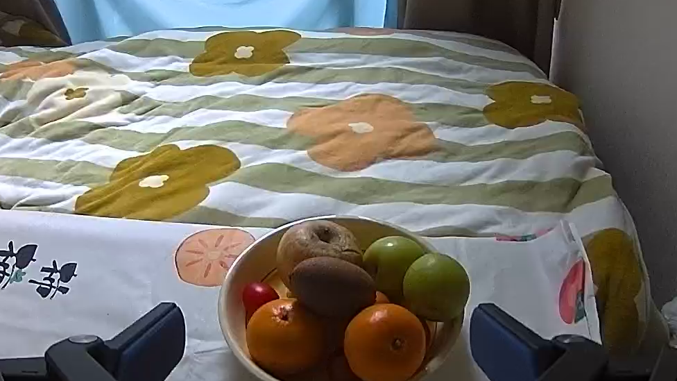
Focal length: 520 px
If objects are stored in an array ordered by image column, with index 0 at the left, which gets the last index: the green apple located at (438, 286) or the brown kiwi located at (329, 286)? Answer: the green apple
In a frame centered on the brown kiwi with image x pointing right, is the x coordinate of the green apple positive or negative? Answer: positive
